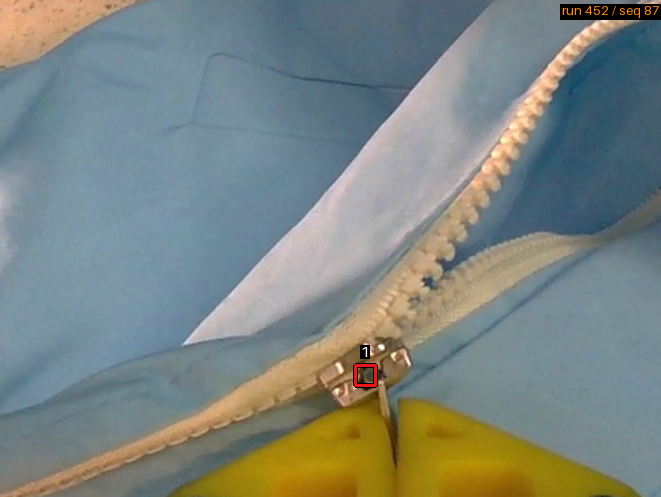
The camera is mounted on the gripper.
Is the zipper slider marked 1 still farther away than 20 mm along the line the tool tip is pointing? No.
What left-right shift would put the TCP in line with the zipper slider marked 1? Left: 6 mm.
